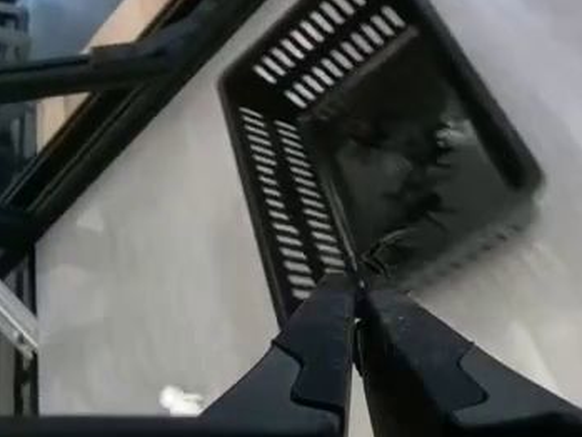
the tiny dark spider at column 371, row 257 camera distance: 10.1 inches
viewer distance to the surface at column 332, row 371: 2.7 inches
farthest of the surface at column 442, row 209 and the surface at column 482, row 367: the surface at column 442, row 209
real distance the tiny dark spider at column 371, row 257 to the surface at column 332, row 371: 7.6 inches
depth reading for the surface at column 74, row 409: 15.6 inches
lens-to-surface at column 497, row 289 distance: 8.6 inches
